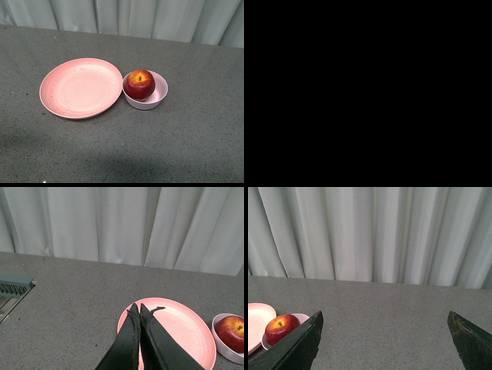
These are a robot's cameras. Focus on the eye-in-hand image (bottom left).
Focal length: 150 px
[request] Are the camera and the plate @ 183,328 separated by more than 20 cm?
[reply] yes
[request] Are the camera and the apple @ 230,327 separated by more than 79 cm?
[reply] no
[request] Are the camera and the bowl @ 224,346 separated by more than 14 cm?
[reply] yes
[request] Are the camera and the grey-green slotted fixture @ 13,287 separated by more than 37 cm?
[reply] yes
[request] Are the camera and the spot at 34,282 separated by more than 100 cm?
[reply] no
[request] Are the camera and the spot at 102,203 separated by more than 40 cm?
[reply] yes
